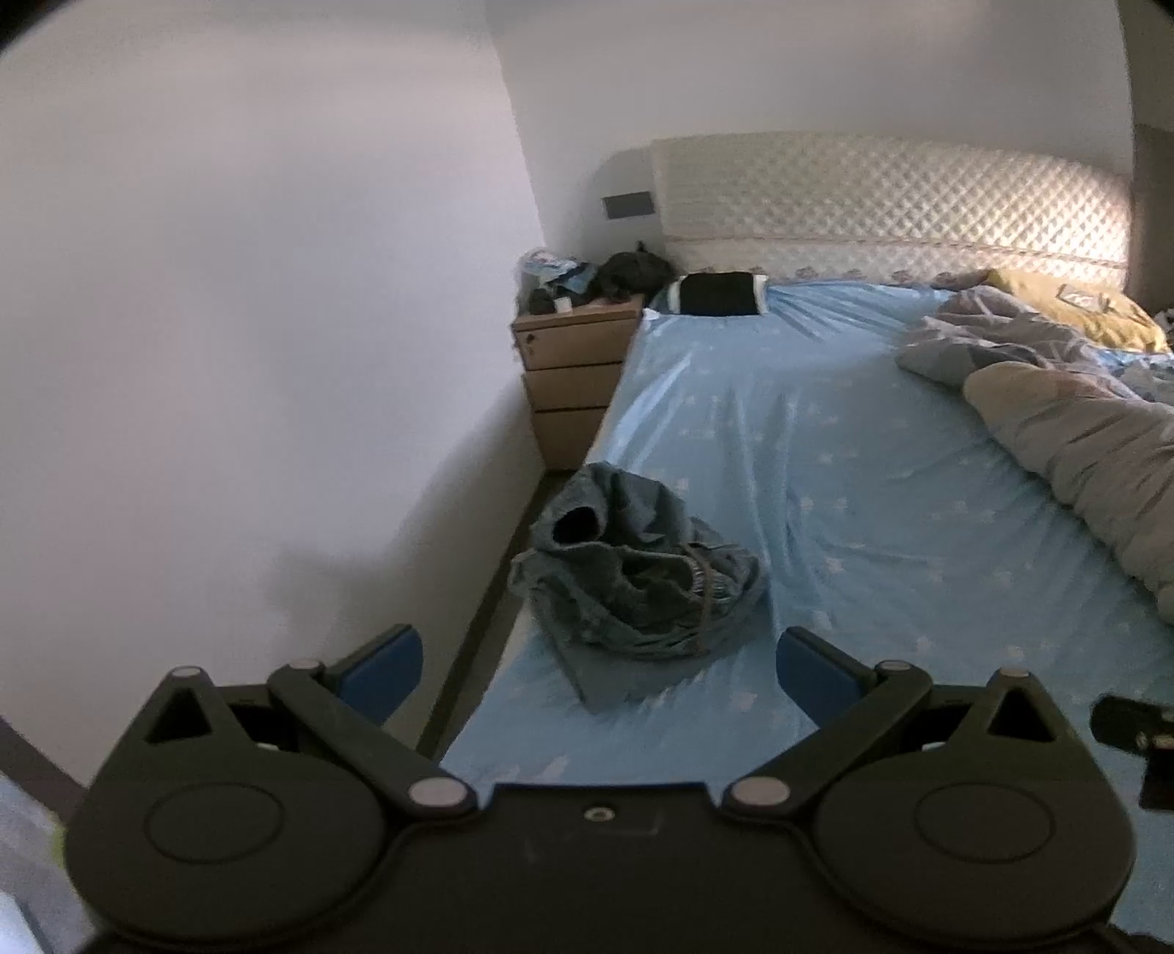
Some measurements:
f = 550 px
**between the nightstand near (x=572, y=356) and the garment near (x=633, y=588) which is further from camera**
The nightstand.

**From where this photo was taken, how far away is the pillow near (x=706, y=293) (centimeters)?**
143.5 centimeters.

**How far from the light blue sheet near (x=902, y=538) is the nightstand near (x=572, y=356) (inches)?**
44.8 inches.

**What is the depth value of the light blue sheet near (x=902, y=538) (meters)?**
0.697 meters.

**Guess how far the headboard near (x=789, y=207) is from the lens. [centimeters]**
140.9 centimeters.

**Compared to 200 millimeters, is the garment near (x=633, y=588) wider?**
Yes.

